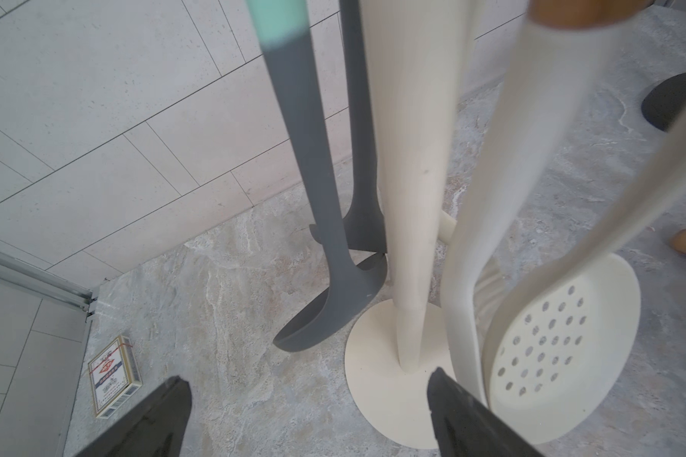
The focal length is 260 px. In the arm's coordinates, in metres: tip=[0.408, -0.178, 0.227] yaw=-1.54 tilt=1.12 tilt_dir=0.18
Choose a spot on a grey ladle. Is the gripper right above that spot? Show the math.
Grey ladle: at (281, 26)
Where the gripper would land: (372, 417)
Gap right in the image ≈ 0.020 m, ignoring height (the point only appears left of the landing spot because of the viewpoint)
Gap up in the image ≈ 0.056 m
Image right, in the arm's axes = (cos(yaw), sin(yaw)) = (cos(-1.54), sin(-1.54)) = (0.031, -1.000)
Image up, in the arm's axes = (-sin(yaw), cos(yaw)) = (1.000, 0.031)
Move = gap right * image right + gap up * image up = 0.020 * (0.031, -1.000) + 0.056 * (1.000, 0.031) = (0.057, -0.018) m
Goal = tip + move = (0.408, -0.178) + (0.057, -0.018) = (0.465, -0.196) m
Length of the move = sqrt(0.057^2 + (-0.018)^2) = 0.060 m
Lined up (within 0.02 m)? 0.060 >= 0.02, so no
